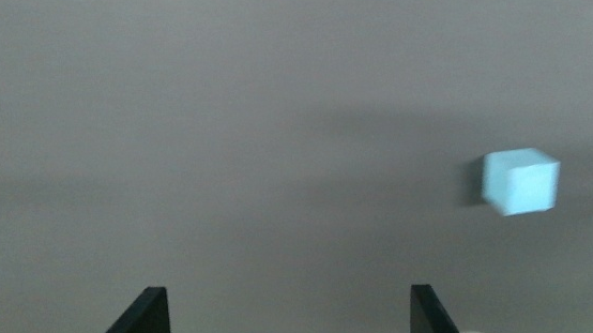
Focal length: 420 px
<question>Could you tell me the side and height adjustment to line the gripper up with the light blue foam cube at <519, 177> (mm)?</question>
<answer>right: 246, then up: 9</answer>
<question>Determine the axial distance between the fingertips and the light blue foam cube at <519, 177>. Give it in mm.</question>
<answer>319</answer>
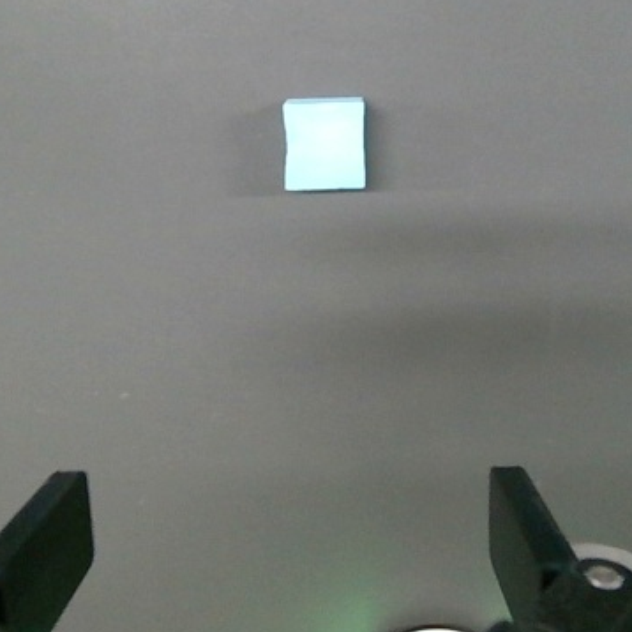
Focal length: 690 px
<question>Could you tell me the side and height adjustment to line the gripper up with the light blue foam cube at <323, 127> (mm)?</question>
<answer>right: 1, then up: 123</answer>
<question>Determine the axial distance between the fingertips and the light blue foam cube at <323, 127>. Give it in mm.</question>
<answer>331</answer>
